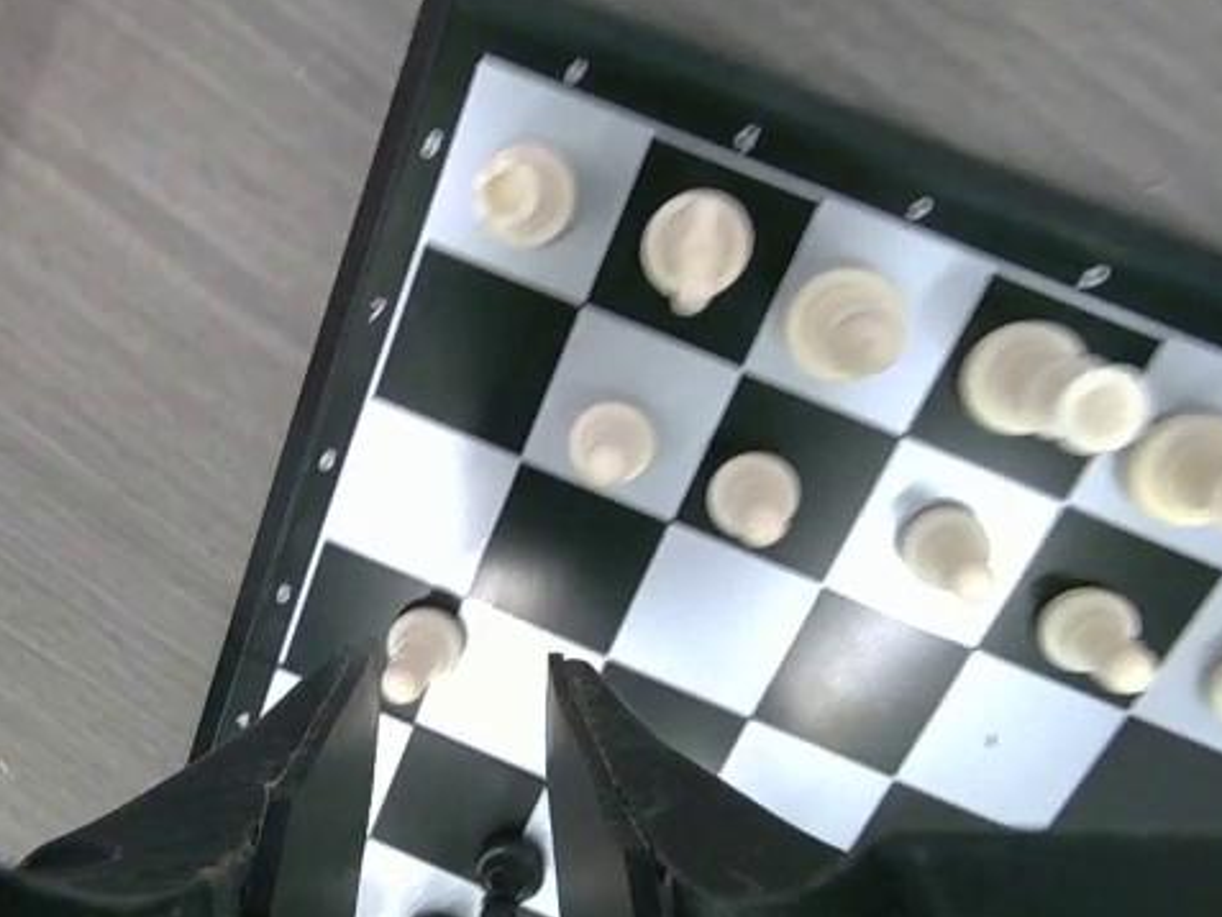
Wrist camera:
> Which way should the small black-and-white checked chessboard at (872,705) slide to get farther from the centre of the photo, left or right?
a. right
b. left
a.
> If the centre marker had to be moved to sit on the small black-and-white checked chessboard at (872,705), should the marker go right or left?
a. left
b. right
b.
